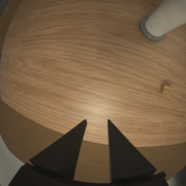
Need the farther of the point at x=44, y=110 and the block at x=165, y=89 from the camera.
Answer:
the point at x=44, y=110
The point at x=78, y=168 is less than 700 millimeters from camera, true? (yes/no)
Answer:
no
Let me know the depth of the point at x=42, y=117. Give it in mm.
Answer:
297 millimeters
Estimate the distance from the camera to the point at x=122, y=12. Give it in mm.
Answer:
174 millimeters
